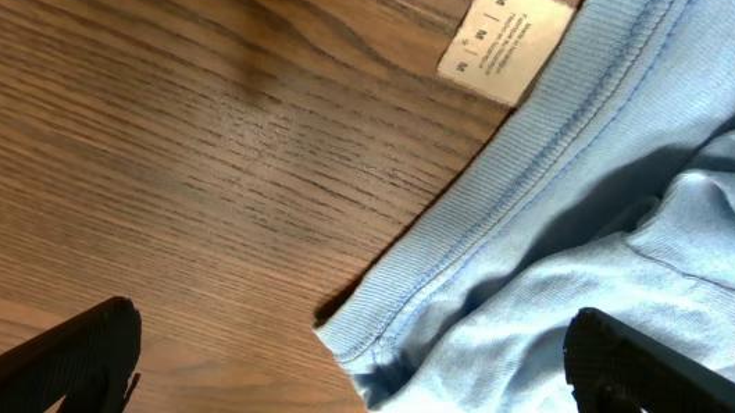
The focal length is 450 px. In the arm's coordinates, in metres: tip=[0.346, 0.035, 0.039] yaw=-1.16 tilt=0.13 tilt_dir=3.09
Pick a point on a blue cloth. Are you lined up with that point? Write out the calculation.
Blue cloth: pixel (618, 210)
Spot straight below the gripper: (362, 192)
Gap right in the image ≈ 0.073 m
Gap up in the image ≈ 0.000 m
Image right, in the arm's axes = (cos(yaw), sin(yaw)) = (cos(-1.16), sin(-1.16)) = (0.399, -0.917)
Image up, in the arm's axes = (-sin(yaw), cos(yaw)) = (0.917, 0.399)
Move = gap right · image right + gap up · image up = 0.073 · (0.399, -0.917) + 0.000 · (0.917, 0.399) = (0.029, -0.067) m
Target = tip + move = (0.346, 0.035) + (0.029, -0.067) = (0.375, -0.032) m
Distance to move = √(0.029² + (-0.067)²) = 0.073 m
Lined up (within 0.02 m)? 0.073 ≥ 0.02, so no
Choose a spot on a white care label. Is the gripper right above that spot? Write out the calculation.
White care label: pixel (516, 21)
Spot straight below the gripper: (362, 192)
Gap right in the image ≈ 0.034 m
Gap up in the image ≈ 0.052 m
Image right, in the arm's axes = (cos(yaw), sin(yaw)) = (cos(-1.16), sin(-1.16)) = (0.399, -0.917)
Image up, in the arm's axes = (-sin(yaw), cos(yaw)) = (0.917, 0.399)
Move = gap right · image right + gap up · image up = 0.034 · (0.399, -0.917) + 0.052 · (0.917, 0.399) = (0.061, -0.010) m
Target = tip + move = (0.346, 0.035) + (0.061, -0.010) = (0.407, 0.025) m
Distance to move = √(0.061² + (-0.010)²) = 0.062 m
Lined up (within 0.02 m)? 0.062 ≥ 0.02, so no
